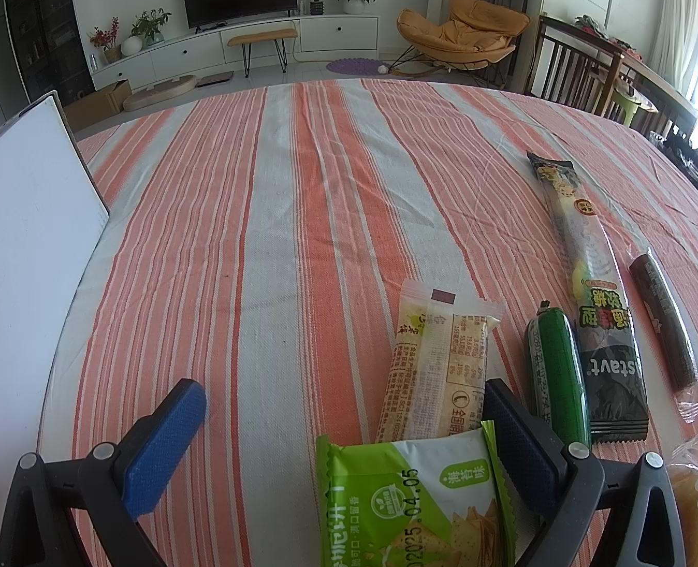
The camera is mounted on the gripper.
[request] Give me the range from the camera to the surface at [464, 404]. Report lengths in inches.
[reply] 3.7 in
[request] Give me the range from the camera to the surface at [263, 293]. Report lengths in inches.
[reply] 5.4 in
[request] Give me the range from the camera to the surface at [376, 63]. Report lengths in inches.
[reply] 75.6 in
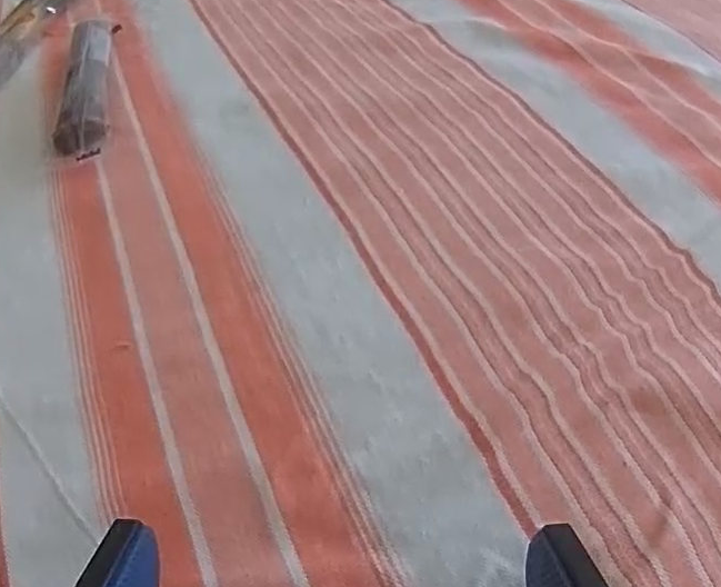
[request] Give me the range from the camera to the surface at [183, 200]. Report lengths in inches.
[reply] 8.3 in
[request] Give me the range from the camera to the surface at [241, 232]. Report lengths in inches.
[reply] 7.8 in
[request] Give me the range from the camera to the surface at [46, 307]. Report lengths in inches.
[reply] 7.3 in
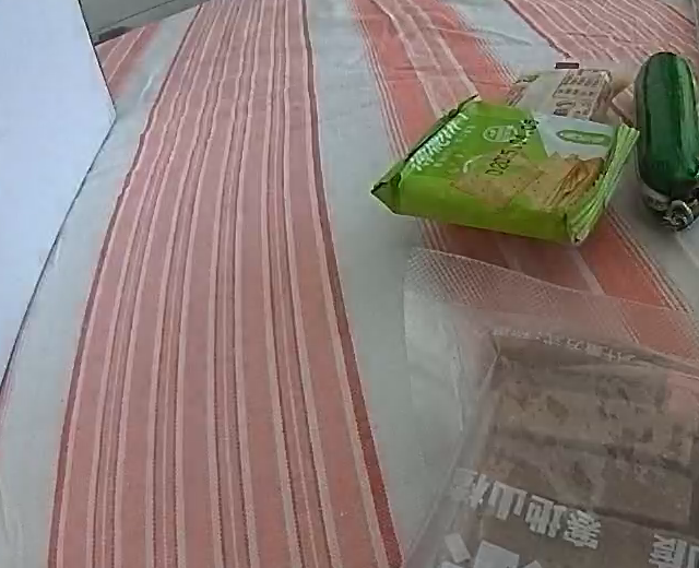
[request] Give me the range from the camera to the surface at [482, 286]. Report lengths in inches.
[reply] 6.7 in
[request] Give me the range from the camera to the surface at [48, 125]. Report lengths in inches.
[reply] 10.2 in
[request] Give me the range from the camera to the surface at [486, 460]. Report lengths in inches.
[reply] 4.2 in
